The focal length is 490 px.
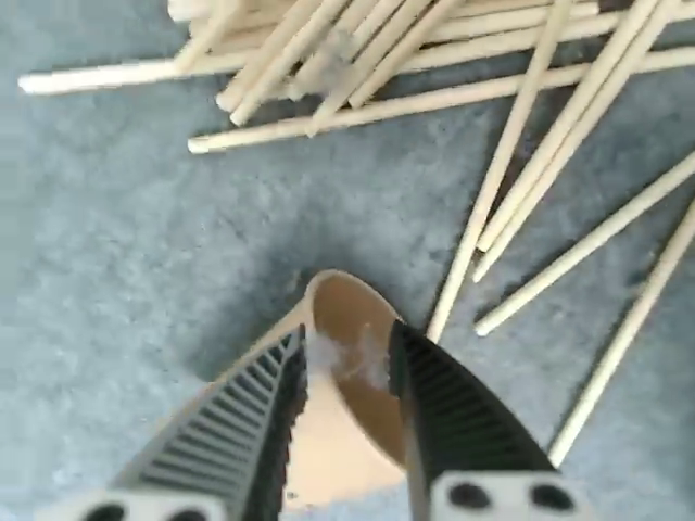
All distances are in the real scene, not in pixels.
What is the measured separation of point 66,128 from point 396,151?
12.3cm

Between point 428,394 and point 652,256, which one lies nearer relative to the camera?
point 428,394

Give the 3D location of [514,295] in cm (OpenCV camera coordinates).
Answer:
(6.6, 1.3, 19.1)

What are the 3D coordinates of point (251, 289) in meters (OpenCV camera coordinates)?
(-0.039, 0.011, 0.202)

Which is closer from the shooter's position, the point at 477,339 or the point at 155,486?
the point at 155,486

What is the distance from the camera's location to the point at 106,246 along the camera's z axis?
0.657 ft

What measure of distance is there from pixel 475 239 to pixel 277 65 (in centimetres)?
9.1

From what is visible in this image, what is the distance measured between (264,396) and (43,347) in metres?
0.166

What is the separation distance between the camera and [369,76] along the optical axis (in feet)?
0.530

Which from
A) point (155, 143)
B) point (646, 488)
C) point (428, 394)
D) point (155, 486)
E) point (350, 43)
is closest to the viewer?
point (155, 486)

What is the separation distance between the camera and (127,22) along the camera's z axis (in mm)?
169

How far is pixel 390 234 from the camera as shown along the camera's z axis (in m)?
0.190

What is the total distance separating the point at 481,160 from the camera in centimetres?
17.7

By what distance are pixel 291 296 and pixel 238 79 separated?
3.36 inches

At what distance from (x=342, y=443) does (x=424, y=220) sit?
8.6 centimetres

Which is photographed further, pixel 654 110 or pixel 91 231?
pixel 91 231

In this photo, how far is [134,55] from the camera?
6.81 inches

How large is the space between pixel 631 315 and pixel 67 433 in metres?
0.256

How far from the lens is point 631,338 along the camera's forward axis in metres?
0.192

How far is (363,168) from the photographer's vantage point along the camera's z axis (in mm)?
181

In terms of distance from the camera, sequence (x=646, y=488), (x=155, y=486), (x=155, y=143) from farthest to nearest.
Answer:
(x=646, y=488) > (x=155, y=143) > (x=155, y=486)

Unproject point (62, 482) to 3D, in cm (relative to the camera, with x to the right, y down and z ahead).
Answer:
(-14.3, 11.2, 24.9)

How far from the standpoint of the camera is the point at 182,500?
74 mm
